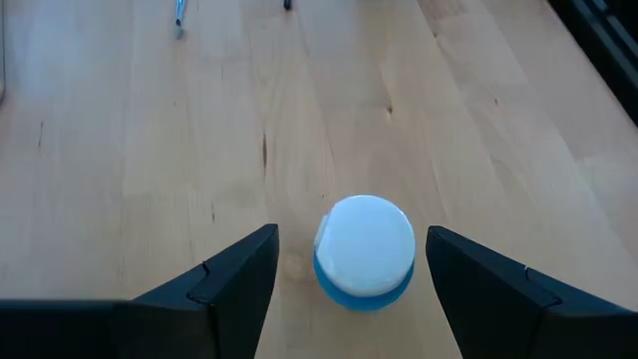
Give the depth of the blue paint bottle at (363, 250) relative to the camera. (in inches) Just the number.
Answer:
3.4
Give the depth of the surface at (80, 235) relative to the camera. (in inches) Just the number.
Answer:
8.0
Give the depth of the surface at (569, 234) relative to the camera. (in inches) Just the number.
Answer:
7.0
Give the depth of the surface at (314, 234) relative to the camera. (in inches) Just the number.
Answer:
7.5
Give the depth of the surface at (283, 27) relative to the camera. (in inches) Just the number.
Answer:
10.1
